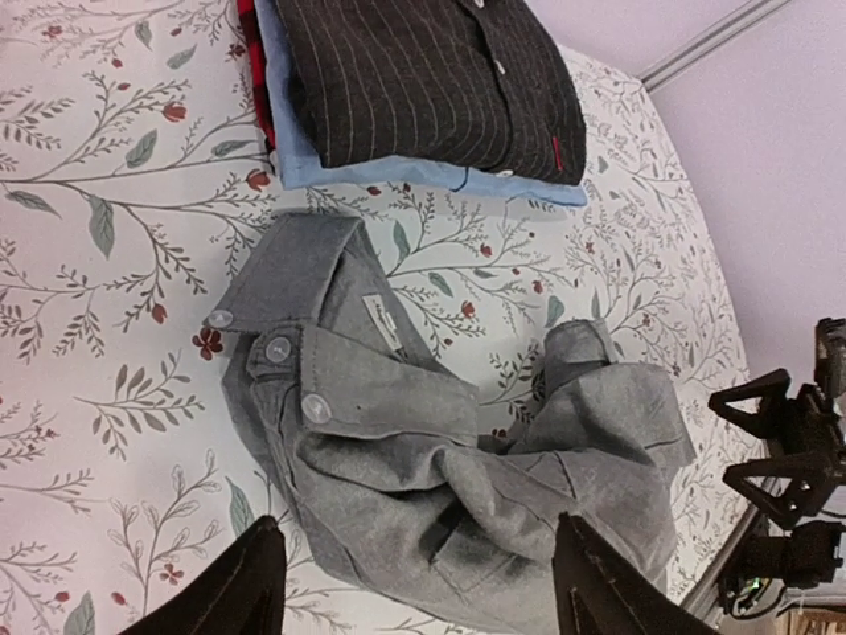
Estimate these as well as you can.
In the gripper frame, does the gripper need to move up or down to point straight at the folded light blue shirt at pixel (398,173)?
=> up
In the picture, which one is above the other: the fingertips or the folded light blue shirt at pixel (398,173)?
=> the folded light blue shirt at pixel (398,173)
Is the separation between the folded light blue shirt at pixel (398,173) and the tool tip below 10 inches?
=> yes
